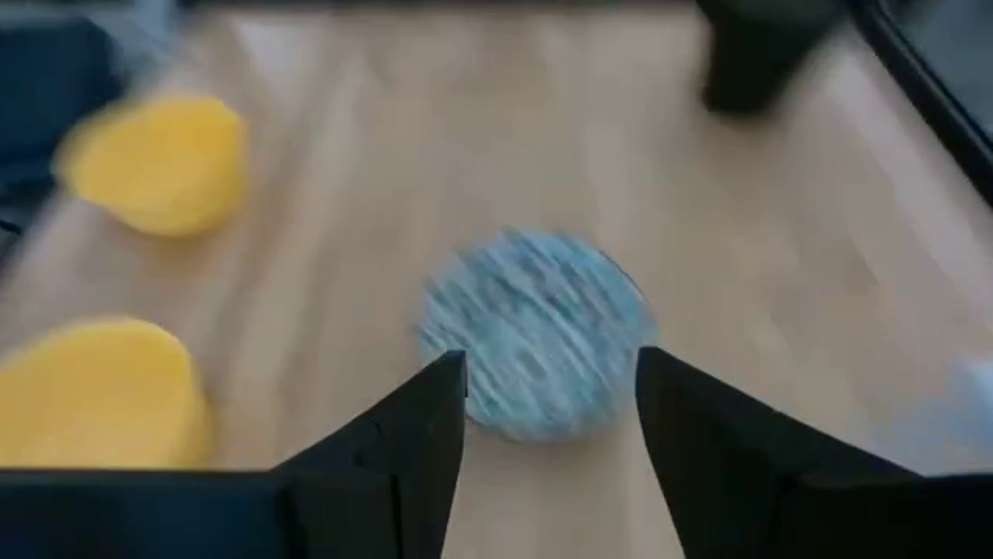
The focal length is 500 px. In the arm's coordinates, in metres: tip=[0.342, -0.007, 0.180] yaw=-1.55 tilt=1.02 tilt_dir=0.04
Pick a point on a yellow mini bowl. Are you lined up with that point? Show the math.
Yellow mini bowl: pixel (149, 156)
Going straight down, the gripper lands at: (531, 539)
Gap right in the picture ≈ -0.297 m
Gap up in the picture ≈ 0.272 m
Picture right, in the arm's axes = (cos(yaw), sin(yaw)) = (cos(-1.55), sin(-1.55)) = (0.021, -1.000)
Picture up, in the arm's axes = (-sin(yaw), cos(yaw)) = (1.000, 0.021)
Move = gap right * picture right + gap up * picture up = -0.297 * (0.021, -1.000) + 0.272 * (1.000, 0.021) = (0.266, 0.303) m
Target = tip + move = (0.342, -0.007) + (0.266, 0.303) = (0.608, 0.296) m
Distance to move = sqrt(0.266^2 + 0.303^2) = 0.403 m
Lined up (within 0.02 m)? 0.403 >= 0.02, so no
